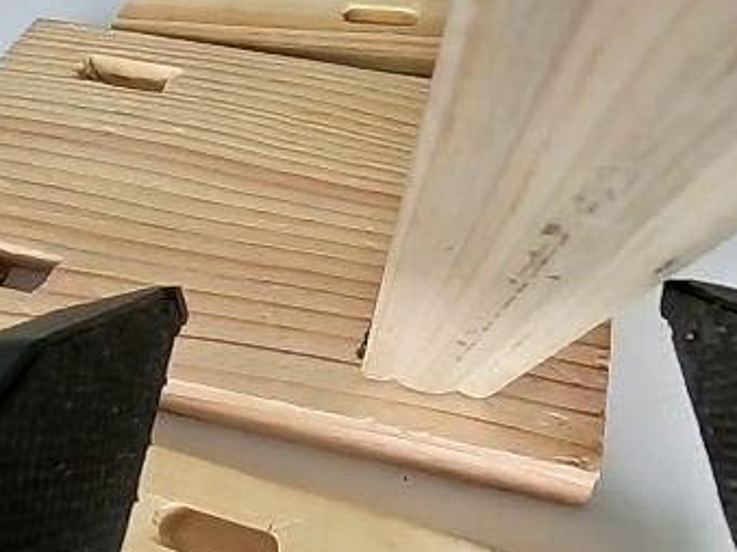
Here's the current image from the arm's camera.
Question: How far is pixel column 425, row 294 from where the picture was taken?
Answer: It's about 13 centimeters away.

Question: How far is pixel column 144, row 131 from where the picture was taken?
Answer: It's about 23 centimeters away.

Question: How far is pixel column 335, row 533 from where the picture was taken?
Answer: It's about 17 centimeters away.

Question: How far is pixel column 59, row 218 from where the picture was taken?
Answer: It's about 21 centimeters away.

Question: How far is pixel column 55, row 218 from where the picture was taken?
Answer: It's about 21 centimeters away.

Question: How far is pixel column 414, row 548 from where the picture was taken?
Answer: It's about 17 centimeters away.

